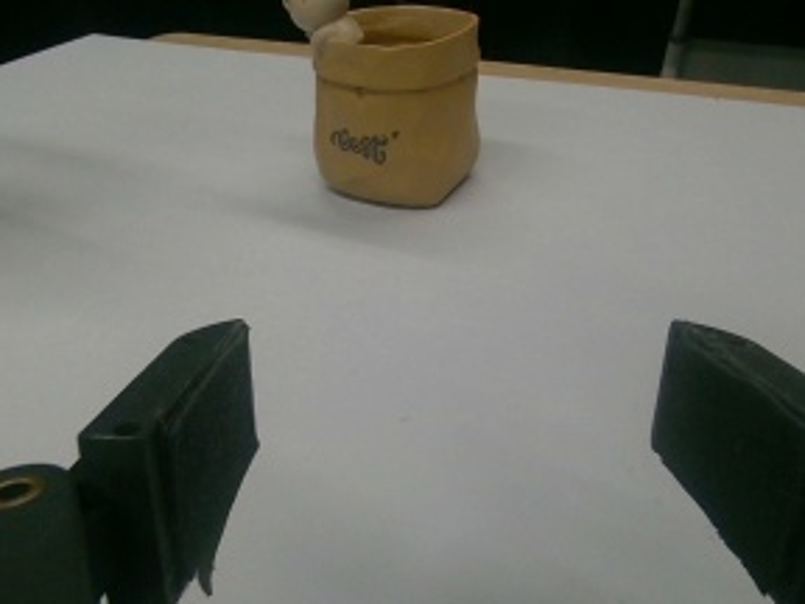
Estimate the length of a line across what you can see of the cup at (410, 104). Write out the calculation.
Physical size ≈ 7.4 cm
Endpoints: (317, 104), (473, 104)
Size in pixels = 473 - 317 = 156 px
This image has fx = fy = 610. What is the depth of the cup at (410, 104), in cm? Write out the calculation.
Distance = focal length · physical size / size in pixels = 610 · 7.4 / 156 = 28.9 cm
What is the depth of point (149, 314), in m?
0.251
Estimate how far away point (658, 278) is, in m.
0.245
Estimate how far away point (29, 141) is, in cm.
41.1
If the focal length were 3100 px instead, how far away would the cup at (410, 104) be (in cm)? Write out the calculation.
Distance = focal length · physical size / size in pixels = 3100 · 7.4 / 156 = 147.1 cm
